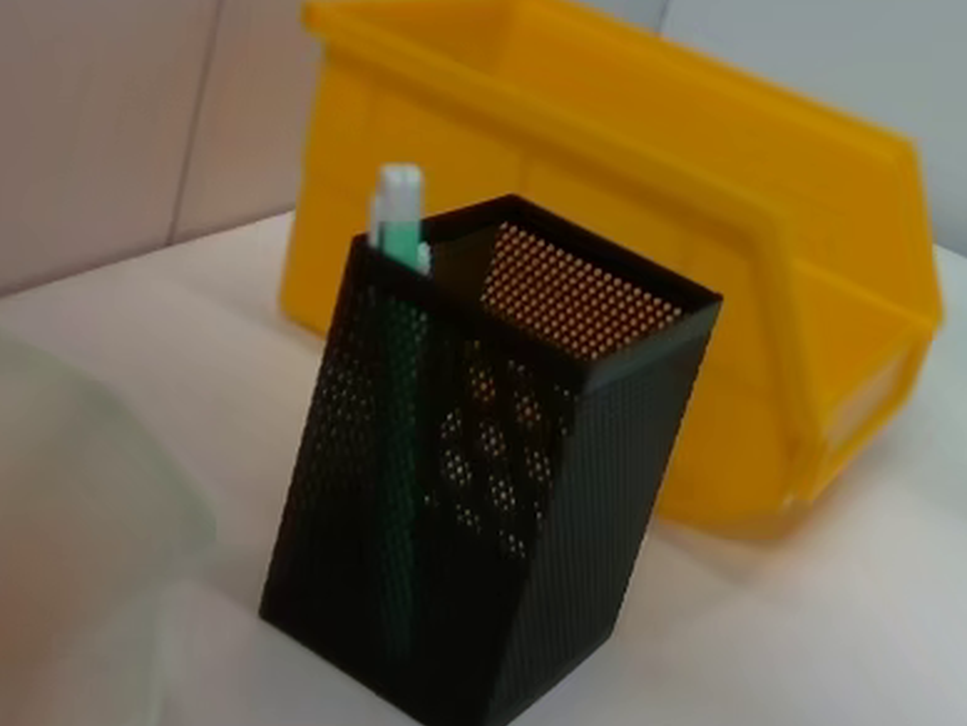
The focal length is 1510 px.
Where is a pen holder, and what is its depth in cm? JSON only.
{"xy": [503, 394], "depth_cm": 35.0}
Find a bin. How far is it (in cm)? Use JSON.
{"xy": [635, 100], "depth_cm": 60.2}
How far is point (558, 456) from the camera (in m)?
0.347
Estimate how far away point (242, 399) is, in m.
0.496
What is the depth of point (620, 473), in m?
0.383
